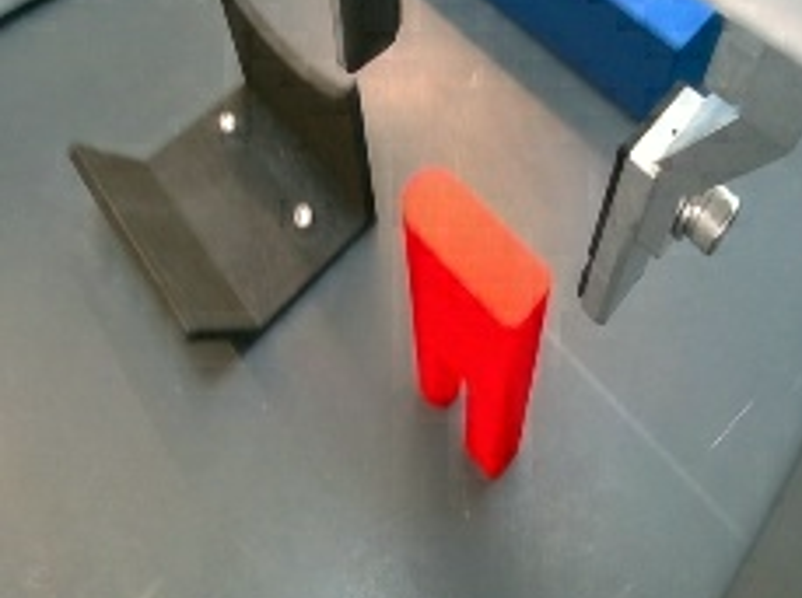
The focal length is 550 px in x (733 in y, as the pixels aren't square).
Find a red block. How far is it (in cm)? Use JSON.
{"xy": [478, 295], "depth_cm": 16.2}
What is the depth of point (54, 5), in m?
0.395
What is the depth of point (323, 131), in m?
0.282
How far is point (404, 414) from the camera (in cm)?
25.4
